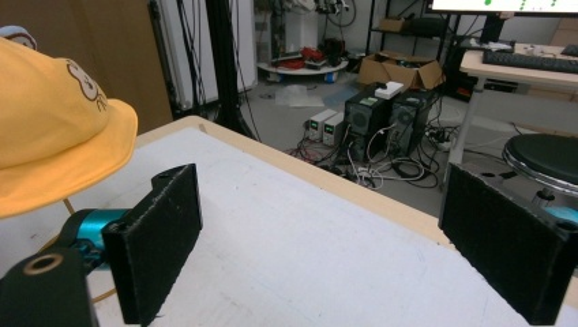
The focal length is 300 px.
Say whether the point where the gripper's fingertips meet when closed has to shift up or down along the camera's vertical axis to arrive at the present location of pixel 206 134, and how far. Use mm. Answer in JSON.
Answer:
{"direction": "up", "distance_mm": 74}

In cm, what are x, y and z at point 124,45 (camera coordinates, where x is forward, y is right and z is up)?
(173.6, -97.0, 69.2)

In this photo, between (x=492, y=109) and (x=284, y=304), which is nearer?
(x=284, y=304)

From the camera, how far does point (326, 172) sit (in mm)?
588

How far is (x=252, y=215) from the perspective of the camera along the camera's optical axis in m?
0.47

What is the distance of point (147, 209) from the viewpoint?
0.07 metres

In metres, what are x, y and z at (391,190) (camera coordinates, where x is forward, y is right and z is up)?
(1.554, 0.539, -0.144)

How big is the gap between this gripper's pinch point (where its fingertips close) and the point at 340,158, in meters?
1.65

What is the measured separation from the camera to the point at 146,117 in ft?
6.53

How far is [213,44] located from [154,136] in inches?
34.73

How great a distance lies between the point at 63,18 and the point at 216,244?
1720 mm

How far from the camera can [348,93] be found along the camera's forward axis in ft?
8.94

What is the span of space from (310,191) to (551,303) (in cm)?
45.7

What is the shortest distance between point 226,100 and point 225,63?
18.7 cm

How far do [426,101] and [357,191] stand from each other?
54.39 inches

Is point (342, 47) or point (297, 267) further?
point (342, 47)

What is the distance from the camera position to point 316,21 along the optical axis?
10.162 ft

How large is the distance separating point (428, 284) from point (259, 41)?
297.4 cm

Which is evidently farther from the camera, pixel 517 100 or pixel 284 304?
pixel 517 100

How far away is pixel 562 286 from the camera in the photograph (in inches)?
2.36

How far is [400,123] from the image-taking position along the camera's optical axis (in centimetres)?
170.2

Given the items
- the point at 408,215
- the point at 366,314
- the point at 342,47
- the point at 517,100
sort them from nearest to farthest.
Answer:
1. the point at 366,314
2. the point at 408,215
3. the point at 517,100
4. the point at 342,47

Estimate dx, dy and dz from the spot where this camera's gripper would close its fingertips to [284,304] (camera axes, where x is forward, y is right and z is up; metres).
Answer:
(0.232, -0.015, -0.159)

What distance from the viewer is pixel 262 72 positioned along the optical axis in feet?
10.25

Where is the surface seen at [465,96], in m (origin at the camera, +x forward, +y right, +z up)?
(2.516, 1.507, 0.570)

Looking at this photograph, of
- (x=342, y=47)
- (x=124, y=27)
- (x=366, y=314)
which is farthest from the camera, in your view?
(x=342, y=47)

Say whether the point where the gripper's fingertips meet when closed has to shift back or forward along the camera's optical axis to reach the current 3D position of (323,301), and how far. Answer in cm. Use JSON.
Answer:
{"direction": "forward", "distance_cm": 23.5}
